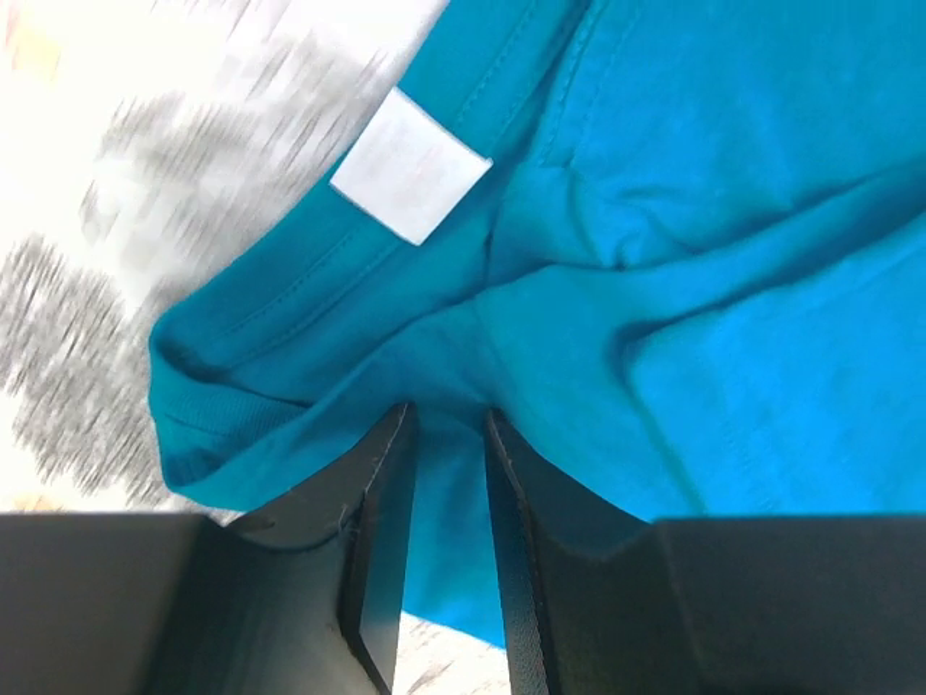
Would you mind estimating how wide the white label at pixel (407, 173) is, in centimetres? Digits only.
2.4
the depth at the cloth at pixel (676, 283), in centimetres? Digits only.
12.7
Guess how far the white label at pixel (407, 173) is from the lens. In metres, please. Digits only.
0.118
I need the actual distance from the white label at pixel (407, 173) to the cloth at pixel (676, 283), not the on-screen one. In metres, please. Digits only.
0.064
